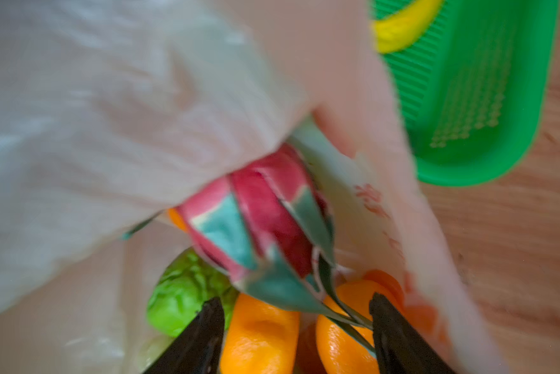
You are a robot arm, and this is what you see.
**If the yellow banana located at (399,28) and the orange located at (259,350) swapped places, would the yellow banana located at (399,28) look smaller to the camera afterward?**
No

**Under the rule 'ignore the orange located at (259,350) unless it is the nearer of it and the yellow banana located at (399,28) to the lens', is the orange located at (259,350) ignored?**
No

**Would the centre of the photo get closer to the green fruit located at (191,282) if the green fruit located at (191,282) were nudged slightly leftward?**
No

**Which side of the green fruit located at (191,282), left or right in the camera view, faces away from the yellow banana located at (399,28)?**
Left

